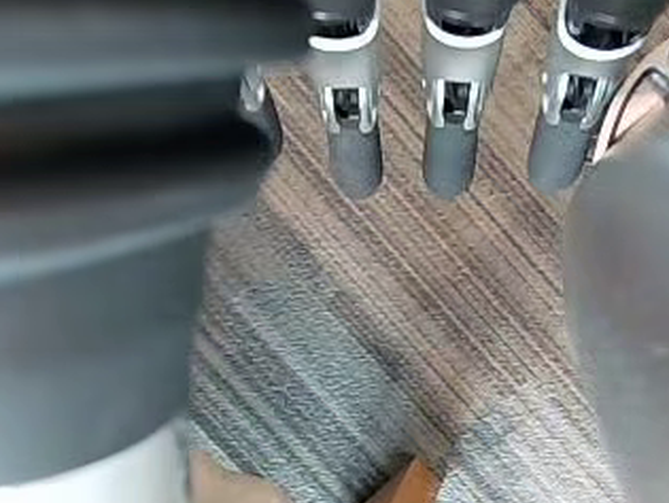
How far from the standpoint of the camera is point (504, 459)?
59.2 cm

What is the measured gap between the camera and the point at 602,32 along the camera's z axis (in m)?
0.115

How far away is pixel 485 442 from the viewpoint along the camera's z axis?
0.596 meters

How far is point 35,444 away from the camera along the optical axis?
0.063 metres

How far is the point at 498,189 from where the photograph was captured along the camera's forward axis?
58.1 centimetres

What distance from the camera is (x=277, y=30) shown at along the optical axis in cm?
6.4

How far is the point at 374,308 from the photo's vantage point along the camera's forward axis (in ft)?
2.030

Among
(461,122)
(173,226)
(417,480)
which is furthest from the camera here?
(417,480)

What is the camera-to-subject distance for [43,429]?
6.2cm

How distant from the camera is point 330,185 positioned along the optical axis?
625mm

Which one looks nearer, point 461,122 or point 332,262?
point 461,122

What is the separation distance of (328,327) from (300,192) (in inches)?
5.24

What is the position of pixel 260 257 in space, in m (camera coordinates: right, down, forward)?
(-0.071, 0.008, 0.648)

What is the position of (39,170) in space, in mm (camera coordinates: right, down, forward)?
(-23, -6, 55)

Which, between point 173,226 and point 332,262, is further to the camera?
point 332,262

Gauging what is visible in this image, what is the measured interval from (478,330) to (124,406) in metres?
0.552

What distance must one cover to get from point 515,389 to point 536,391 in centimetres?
2.0

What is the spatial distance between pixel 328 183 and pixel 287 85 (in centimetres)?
9.6

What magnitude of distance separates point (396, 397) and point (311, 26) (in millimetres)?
578

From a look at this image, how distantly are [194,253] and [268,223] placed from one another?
0.579 metres

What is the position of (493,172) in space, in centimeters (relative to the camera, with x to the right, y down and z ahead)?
(14.5, -7.1, 58.2)

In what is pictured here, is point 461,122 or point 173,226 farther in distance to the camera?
point 461,122

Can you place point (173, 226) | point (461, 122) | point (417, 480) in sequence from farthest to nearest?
point (417, 480) → point (461, 122) → point (173, 226)
